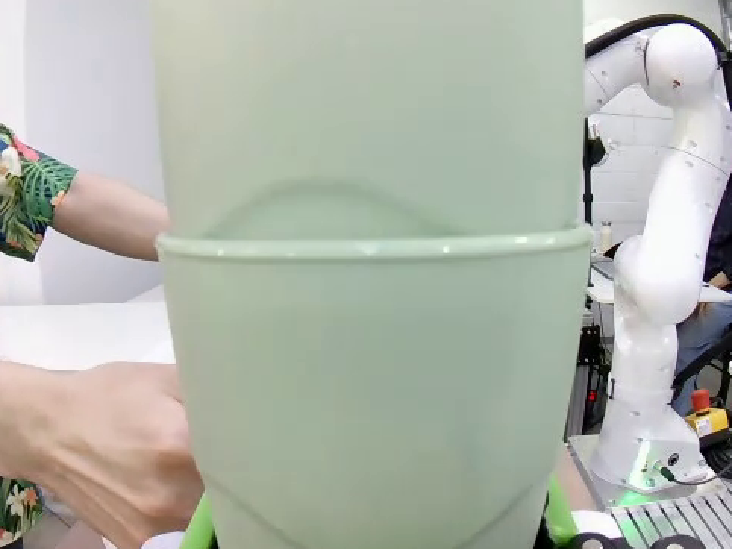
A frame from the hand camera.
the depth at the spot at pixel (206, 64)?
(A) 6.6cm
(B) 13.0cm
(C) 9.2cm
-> A
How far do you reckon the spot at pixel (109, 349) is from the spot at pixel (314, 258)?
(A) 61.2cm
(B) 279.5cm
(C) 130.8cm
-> C
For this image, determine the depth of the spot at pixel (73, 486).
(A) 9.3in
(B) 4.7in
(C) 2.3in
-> A
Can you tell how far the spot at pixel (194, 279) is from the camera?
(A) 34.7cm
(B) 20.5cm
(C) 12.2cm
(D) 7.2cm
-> D
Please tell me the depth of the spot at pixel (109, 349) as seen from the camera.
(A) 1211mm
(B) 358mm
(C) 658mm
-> A
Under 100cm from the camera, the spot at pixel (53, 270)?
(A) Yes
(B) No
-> B
